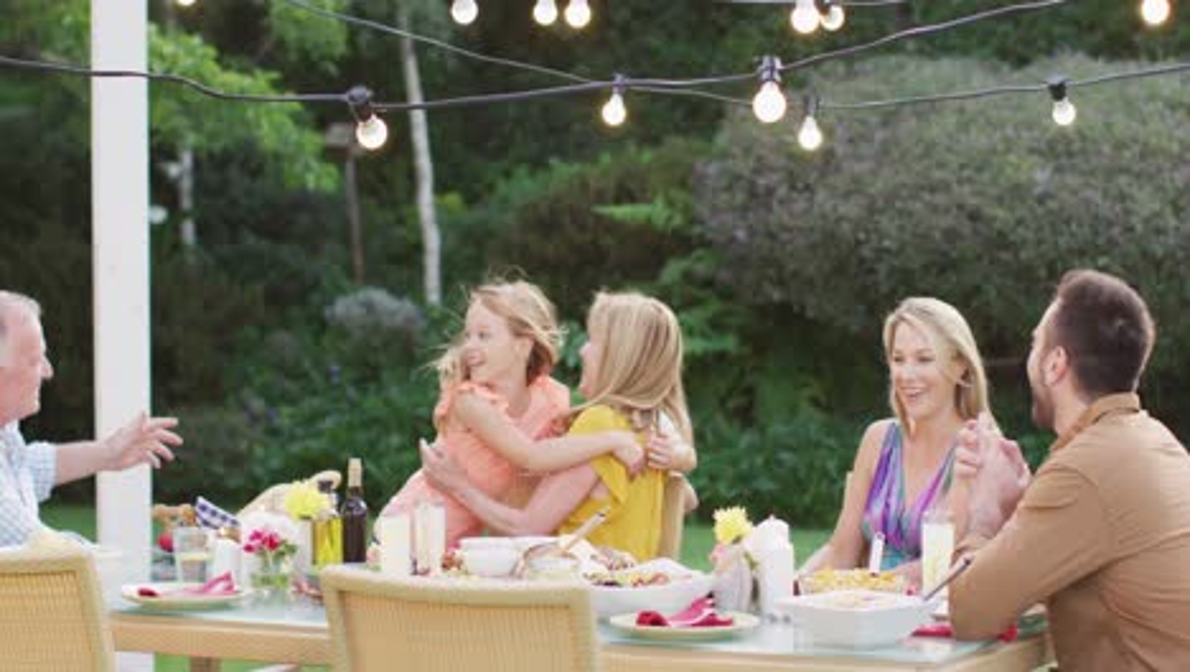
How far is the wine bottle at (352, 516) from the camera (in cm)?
609.1
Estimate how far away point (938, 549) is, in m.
5.569
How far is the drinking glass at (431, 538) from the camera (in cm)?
588.7
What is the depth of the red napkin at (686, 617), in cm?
511.2
